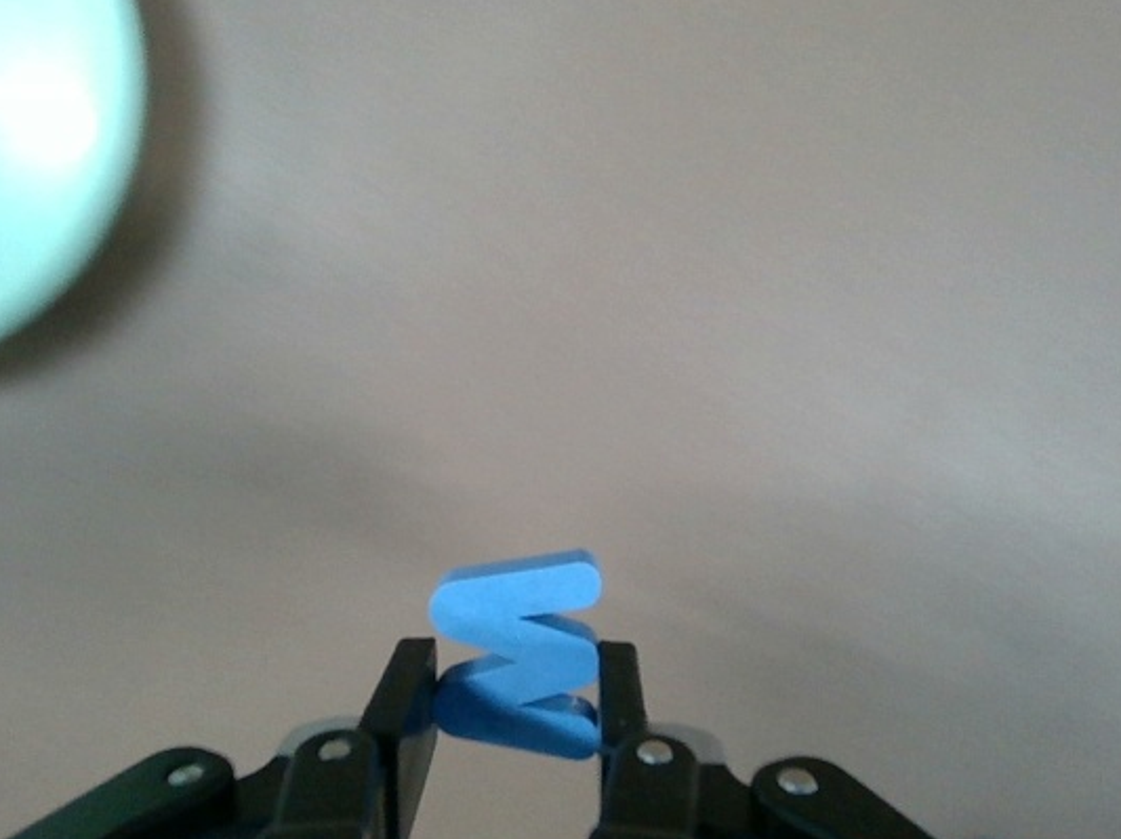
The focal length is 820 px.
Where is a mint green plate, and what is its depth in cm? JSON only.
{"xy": [15, 36], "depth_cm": 27.6}
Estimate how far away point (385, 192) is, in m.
0.284
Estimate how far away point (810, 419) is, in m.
0.289
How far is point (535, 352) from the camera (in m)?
0.288
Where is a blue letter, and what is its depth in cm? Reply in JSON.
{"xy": [505, 699], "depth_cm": 14.2}
